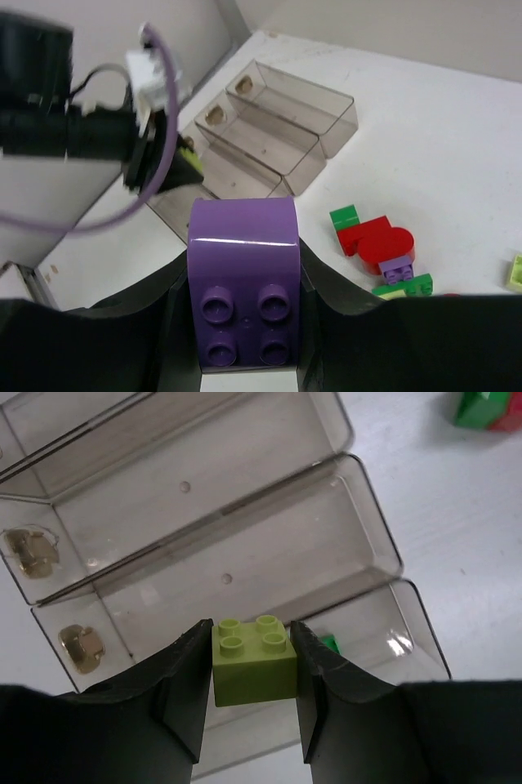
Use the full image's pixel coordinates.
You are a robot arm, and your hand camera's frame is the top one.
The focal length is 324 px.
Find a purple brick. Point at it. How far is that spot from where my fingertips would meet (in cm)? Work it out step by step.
Where the fingertips would meet: at (251, 240), depth ≈ 14.9 cm
Purple brick: at (241, 237), depth ≈ 9.4 cm
Forward = object depth − fingertip depth = 9.4 − 14.9 = -5.5 cm
Right of the fingertips ≈ -0.1 cm
Down from the fingertips ≈ -0.8 cm
Distance = √(forward² + right² + down²) = √((-5.5)² + (-0.1)² + (-0.8)²) = 5.6 cm
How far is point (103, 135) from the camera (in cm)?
30.7
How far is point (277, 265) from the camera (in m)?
0.093
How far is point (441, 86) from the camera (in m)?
0.489
